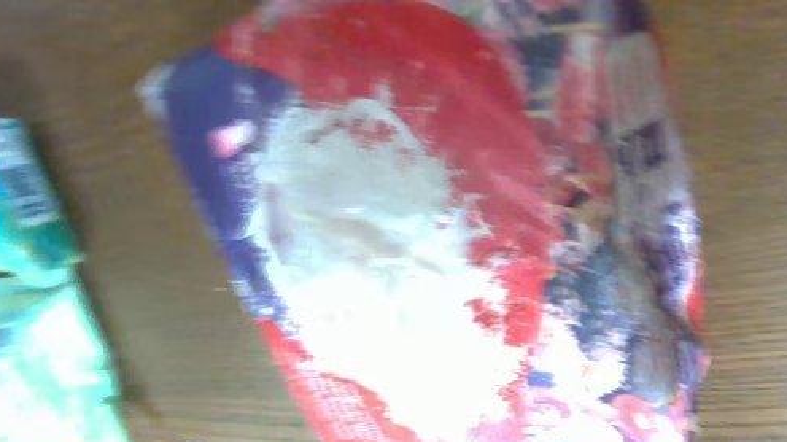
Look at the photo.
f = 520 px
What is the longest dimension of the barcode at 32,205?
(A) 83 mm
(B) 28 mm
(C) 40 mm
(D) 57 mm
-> B
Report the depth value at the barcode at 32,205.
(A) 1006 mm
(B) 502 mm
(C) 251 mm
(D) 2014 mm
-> C
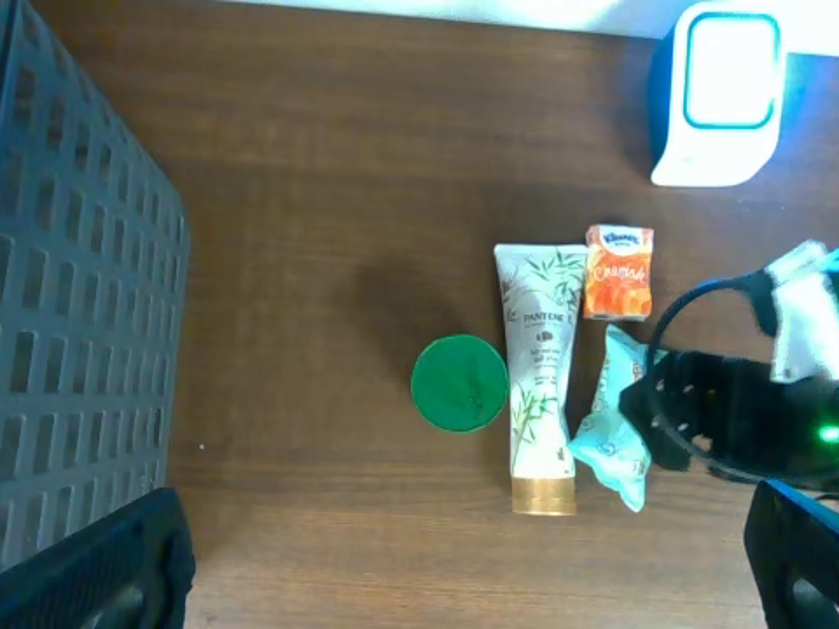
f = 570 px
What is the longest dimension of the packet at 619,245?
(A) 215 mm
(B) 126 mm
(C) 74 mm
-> C
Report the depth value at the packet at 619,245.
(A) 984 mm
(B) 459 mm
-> B
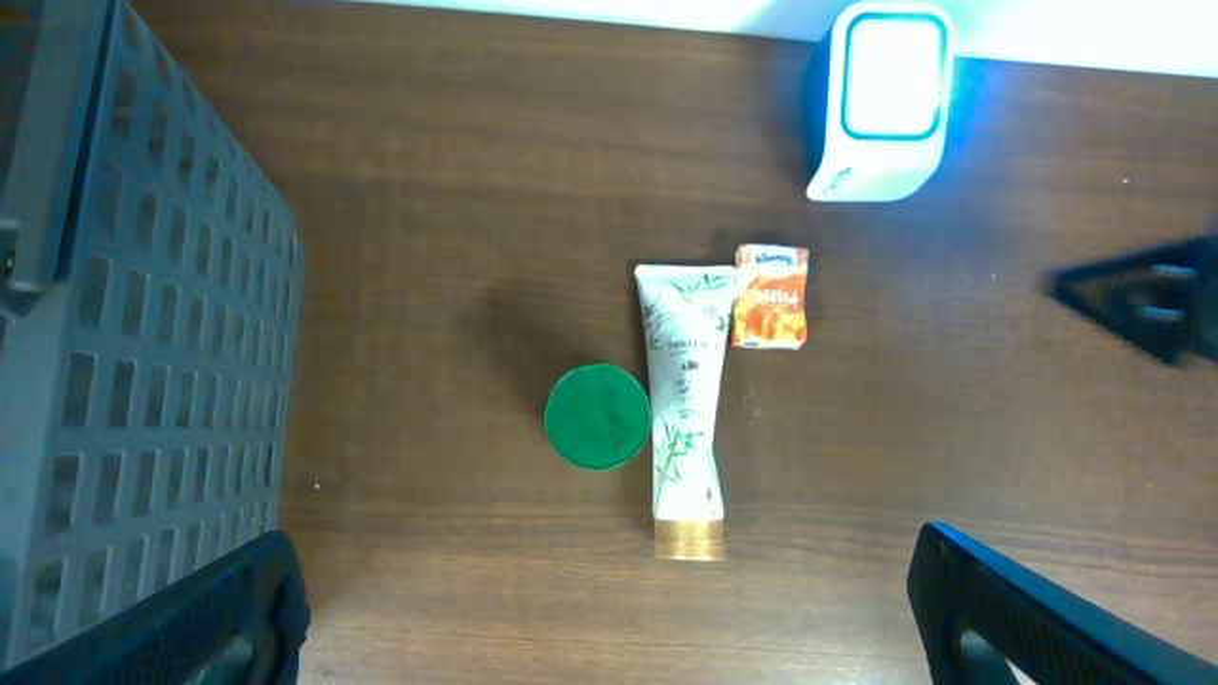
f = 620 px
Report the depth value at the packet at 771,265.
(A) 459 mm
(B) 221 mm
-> A
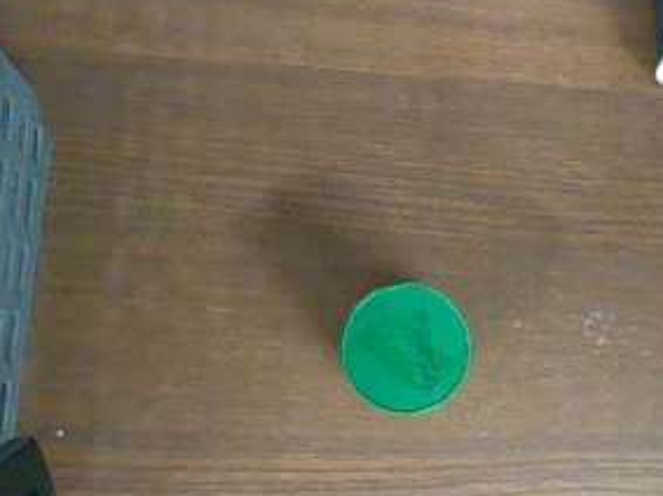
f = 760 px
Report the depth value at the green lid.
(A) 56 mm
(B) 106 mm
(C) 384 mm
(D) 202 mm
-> C
